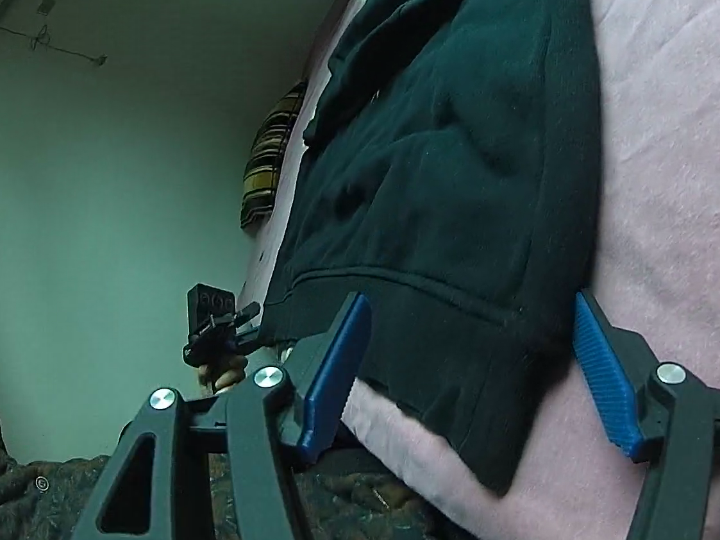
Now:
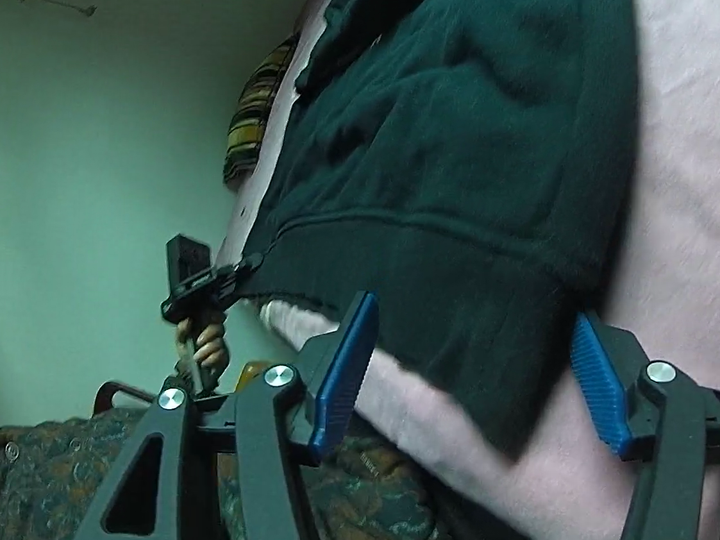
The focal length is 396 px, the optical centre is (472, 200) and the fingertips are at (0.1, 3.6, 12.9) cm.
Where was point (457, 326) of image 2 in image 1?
[448, 381]
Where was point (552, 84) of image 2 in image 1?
[522, 156]
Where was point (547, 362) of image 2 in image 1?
[523, 418]
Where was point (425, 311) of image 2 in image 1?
[418, 365]
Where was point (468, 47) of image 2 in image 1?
[452, 112]
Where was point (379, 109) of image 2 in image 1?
[377, 169]
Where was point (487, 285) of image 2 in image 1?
[472, 347]
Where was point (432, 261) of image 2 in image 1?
[425, 321]
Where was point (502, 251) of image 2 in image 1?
[483, 317]
